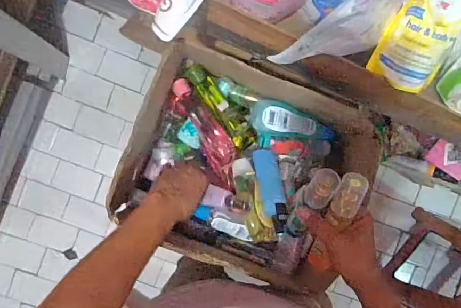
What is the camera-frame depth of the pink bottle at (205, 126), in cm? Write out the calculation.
Edges: (182, 77), (231, 189)
Real span across the line of sight: about 21.1 cm
Span in pixels = sqrt((231 - 182)^2 + (189 - 77)^2) = 122 px
Focal length: about 400 px
Depth = focal length * real span / span in pixels = 400 * 21.1 / 122 = 69.2 cm
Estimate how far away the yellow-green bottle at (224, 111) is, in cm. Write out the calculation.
Edges: (191, 62), (253, 144)
Real span across the line of sight: about 17.9 cm
Span in pixels = sqrt((253 - 191)^2 + (144 - 62)^2) = 103 px
Depth = focal length * real span / span in pixels = 400 * 17.9 / 103 = 69.5 cm
